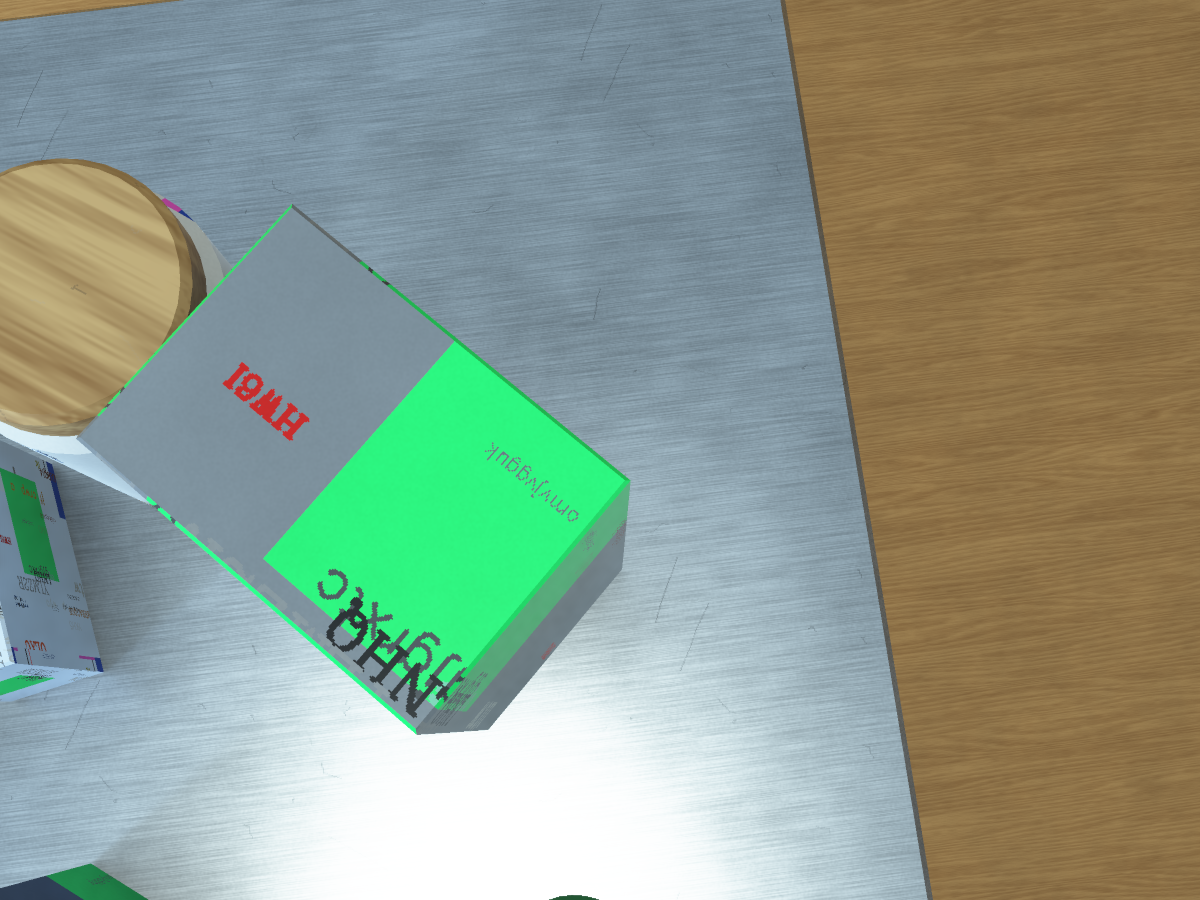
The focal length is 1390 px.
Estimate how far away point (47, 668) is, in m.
0.37
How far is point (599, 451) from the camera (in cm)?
42.6
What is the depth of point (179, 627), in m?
0.42
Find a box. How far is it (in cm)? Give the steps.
Location: (370, 480)
Opposite edges: (265, 603), (479, 357)
Apparent span = √((479 - 265)² + (603 - 357)²) = 326 px
Actual span ≈ 6.1 cm
Distance from the camera = focal length · actual span / apparent span = 1390 · 6.1 / 326 = 26.0 cm
